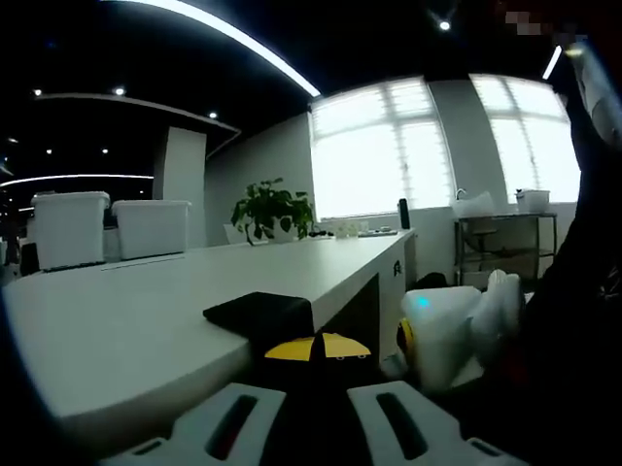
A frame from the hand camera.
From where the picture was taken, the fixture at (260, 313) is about 10 centimetres away.
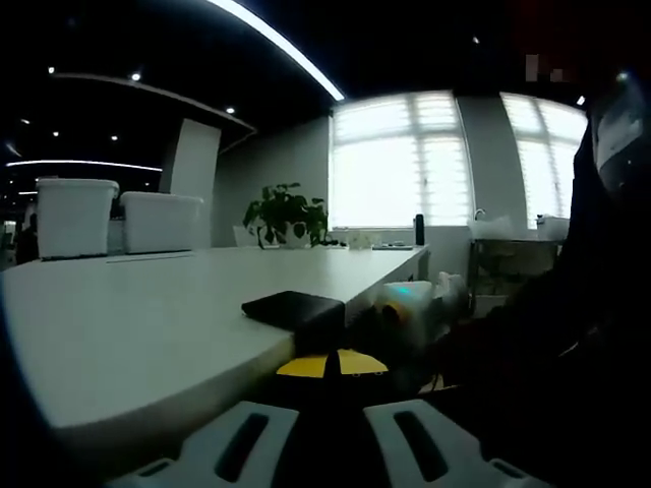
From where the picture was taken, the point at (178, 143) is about 218 centimetres away.
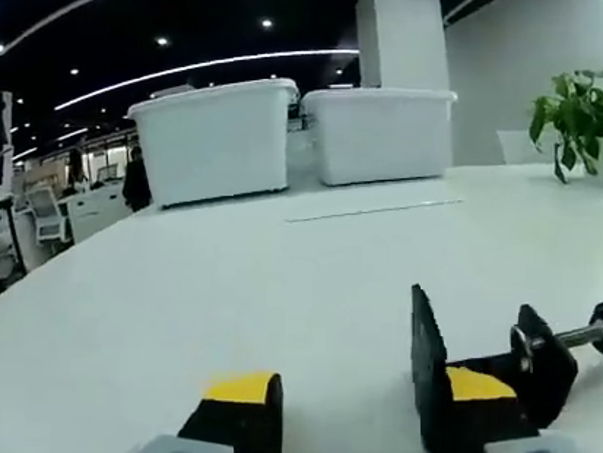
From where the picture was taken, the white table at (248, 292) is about 24 centimetres away.
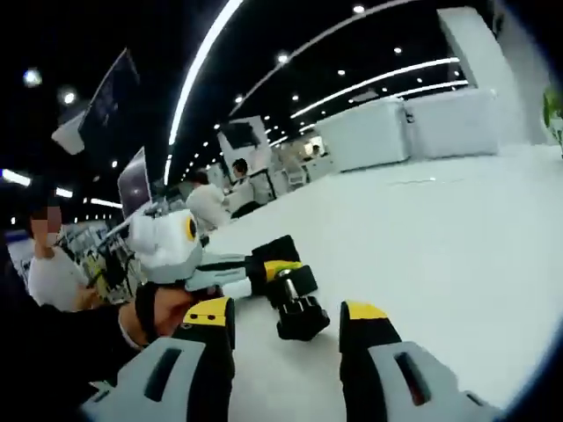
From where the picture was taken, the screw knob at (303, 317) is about 11 centimetres away.
